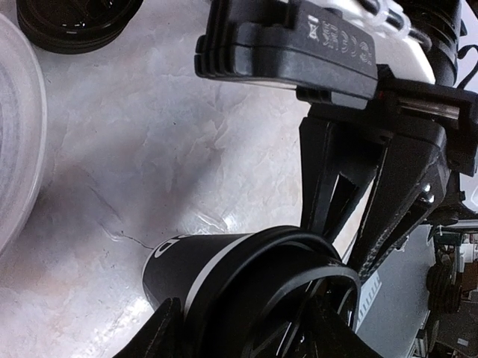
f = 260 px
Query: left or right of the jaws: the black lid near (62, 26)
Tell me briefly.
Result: Left, judging by the image.
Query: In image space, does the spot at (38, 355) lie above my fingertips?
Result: No.
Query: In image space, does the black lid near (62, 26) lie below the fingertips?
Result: No.
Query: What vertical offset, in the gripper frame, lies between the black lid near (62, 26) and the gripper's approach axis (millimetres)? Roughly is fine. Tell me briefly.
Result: Jog 120 mm up.
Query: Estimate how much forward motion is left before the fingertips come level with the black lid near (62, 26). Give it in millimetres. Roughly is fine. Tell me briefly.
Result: The black lid near (62, 26) is 84 mm ahead.
